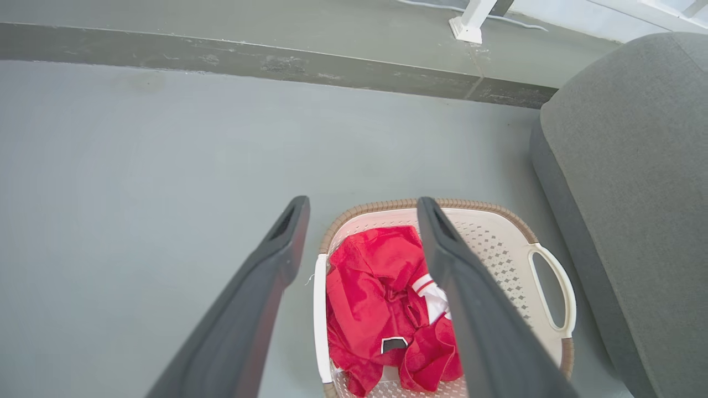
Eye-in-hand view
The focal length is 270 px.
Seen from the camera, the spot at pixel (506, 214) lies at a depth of 35.3 cm.
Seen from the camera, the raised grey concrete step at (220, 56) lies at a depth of 48.6 cm.
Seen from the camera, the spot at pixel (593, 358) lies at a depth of 42.6 cm.
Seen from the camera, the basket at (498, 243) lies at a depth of 37.9 cm.
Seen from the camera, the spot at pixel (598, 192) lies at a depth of 40.2 cm.
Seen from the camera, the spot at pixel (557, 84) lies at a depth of 64.5 cm.
